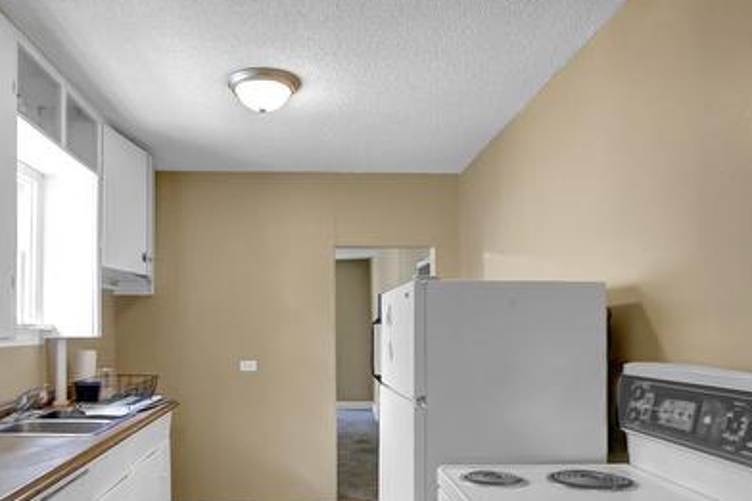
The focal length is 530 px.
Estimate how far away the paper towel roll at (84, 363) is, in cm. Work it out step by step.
Edges: (85, 349), (85, 380)
Real span ≈ 17.8 cm
Span in the image = 380 - 349 = 31 px
Depth = focal length · real span / span in the image = 530 · 17.8 / 31 = 304.3 cm
